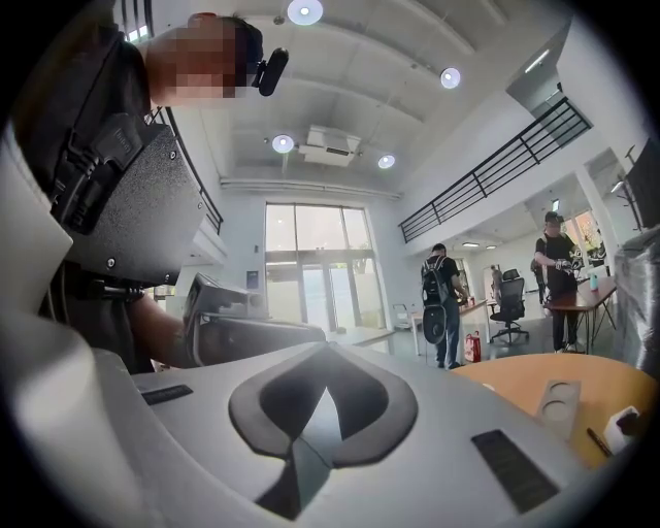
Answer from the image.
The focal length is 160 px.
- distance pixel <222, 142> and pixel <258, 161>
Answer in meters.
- About 1.76 m.
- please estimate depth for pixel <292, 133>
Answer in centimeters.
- About 441 cm.
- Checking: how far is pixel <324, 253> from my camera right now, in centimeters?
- About 590 cm.
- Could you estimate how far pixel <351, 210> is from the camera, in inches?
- About 270 in.
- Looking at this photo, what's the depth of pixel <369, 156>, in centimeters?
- About 575 cm.
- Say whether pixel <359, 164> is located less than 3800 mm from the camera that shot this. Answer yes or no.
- No.
